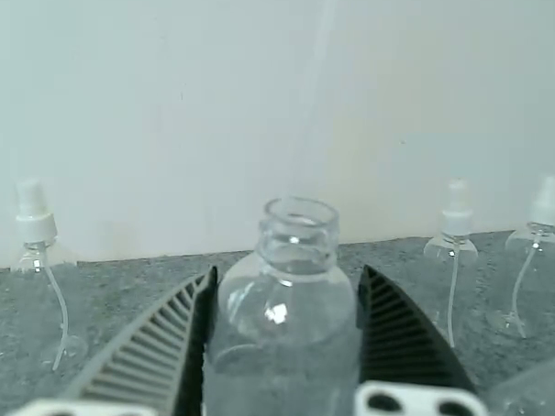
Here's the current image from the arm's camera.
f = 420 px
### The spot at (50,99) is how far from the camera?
about 0.356 m

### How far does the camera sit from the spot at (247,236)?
about 0.466 m

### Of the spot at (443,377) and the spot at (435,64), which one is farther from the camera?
the spot at (435,64)

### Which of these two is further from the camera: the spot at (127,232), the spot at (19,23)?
the spot at (127,232)

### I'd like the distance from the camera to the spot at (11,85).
about 0.343 m

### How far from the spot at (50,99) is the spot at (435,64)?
about 0.359 m

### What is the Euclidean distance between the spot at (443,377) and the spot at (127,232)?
about 0.399 m

